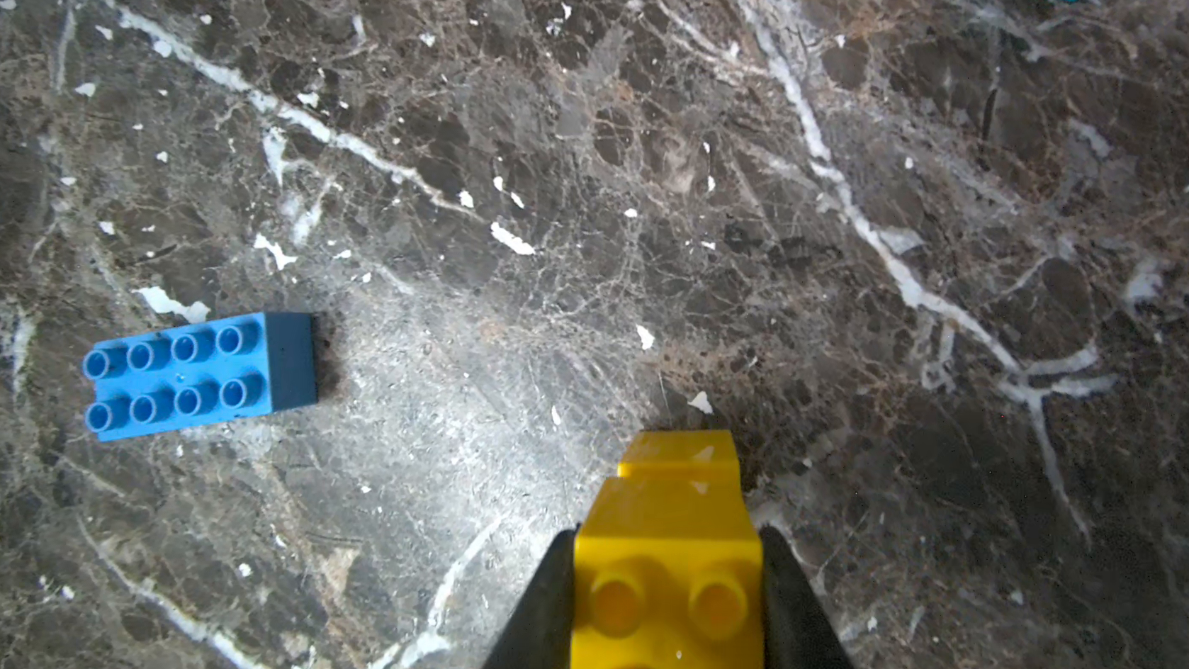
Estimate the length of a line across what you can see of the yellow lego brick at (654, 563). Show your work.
Physical size ≈ 3.1 cm
Endpoints: (575, 563), (760, 563)
Apparent size = 760 − 575 = 185 px
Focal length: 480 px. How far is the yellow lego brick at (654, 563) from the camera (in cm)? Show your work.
Distance from the camera = focal length × physical size ÷ apparent size = 480 × 3.1 ÷ 185 = 8.0 cm
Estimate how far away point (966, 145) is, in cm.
16.0
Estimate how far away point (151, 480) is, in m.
0.18
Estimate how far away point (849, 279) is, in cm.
16.0
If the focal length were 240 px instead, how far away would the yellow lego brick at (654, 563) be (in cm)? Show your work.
Distance from the camera = focal length × physical size ÷ apparent size = 240 × 3.1 ÷ 185 = 4.0 cm
